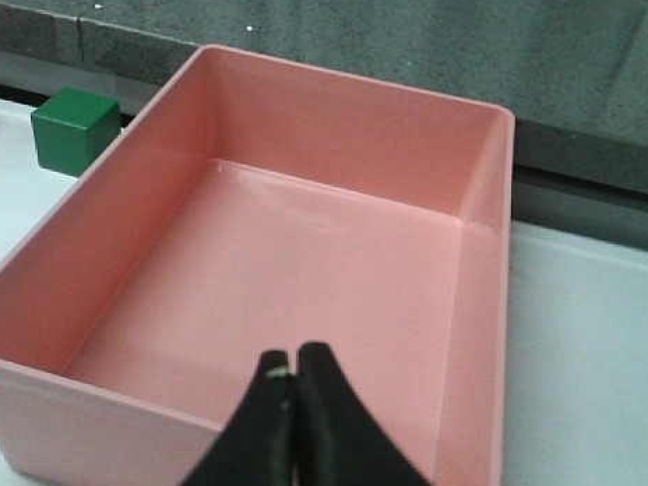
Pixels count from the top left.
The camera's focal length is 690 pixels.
* **pixel (302, 464) range from camera:** 9.5 centimetres.
* **sensor-to-pixel (458, 0) distance:** 68.8 centimetres.
* **viewer distance to pixel (194, 46):** 53.3 centimetres.
* **measured depth of pixel (41, 383):** 28.3 centimetres.
* **true distance pixel (194, 46) to pixel (560, 358):** 35.2 centimetres.
* **range pixel (503, 122) to pixel (4, 411):** 36.9 centimetres.
